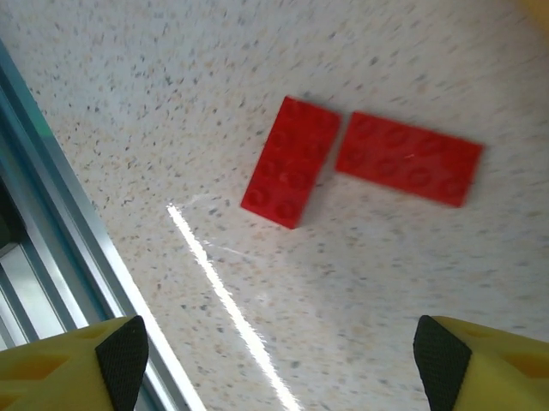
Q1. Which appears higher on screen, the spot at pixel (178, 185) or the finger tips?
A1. the spot at pixel (178, 185)

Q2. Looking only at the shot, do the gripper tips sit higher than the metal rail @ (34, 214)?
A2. no

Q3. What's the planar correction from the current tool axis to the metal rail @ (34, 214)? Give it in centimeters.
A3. 16.7 centimetres to the left, 3.2 centimetres down

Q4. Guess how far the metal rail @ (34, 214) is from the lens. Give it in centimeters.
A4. 22.8 centimetres

